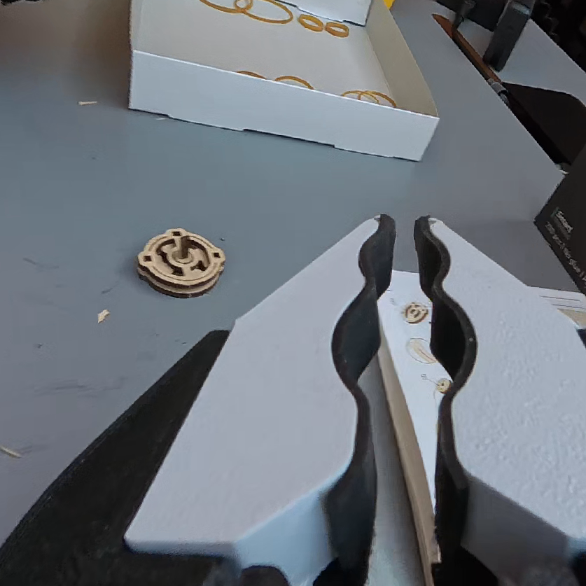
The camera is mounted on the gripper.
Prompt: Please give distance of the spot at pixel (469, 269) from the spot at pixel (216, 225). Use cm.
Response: 17.9 centimetres.

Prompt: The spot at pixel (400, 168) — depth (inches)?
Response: 13.4 inches.

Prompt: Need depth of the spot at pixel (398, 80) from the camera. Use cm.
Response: 38.9 centimetres.

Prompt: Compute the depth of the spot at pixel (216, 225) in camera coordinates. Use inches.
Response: 10.6 inches.

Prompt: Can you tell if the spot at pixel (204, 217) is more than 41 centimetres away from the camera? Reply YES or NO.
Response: NO.

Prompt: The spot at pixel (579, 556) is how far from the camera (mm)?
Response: 59 millimetres.

